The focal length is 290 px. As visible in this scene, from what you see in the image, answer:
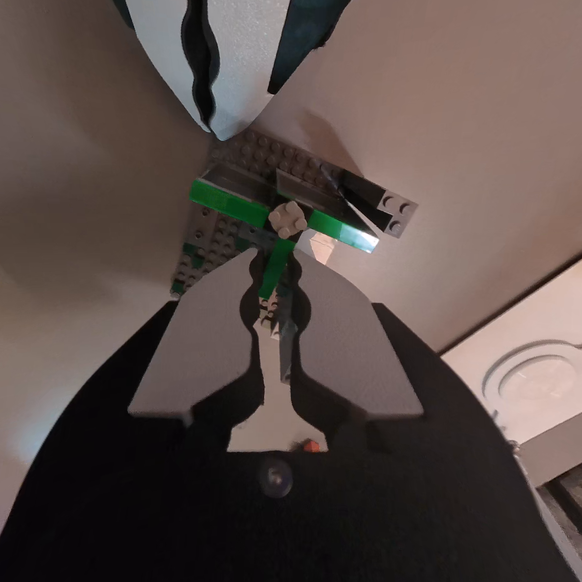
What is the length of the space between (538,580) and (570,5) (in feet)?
0.80

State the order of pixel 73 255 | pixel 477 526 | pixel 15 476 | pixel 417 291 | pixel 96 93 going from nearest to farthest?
pixel 477 526
pixel 96 93
pixel 73 255
pixel 417 291
pixel 15 476

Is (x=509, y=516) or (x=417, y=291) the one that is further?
(x=417, y=291)

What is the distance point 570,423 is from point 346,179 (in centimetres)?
36.3

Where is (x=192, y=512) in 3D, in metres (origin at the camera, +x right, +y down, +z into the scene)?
(-0.016, 0.034, 0.047)

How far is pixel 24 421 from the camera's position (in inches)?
10.79

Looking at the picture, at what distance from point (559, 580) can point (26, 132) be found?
261mm

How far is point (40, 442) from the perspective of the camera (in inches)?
11.40

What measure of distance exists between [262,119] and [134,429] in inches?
6.57

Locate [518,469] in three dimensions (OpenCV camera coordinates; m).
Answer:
(0.042, 0.033, 0.060)

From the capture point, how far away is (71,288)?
20.8 centimetres

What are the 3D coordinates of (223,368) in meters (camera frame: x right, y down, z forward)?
(-0.017, 0.019, 0.073)

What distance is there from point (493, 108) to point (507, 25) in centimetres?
3.9

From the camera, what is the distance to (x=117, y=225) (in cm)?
18.8

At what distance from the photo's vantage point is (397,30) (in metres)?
0.15

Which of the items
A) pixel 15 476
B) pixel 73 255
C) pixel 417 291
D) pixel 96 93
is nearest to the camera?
pixel 96 93

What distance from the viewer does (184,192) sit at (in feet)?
0.59

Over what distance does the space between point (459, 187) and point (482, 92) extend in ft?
0.17

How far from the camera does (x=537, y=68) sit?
0.534ft

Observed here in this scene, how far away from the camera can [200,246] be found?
19.7cm

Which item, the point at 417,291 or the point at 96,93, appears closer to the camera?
the point at 96,93

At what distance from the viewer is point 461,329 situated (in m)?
0.26

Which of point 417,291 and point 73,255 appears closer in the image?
point 73,255
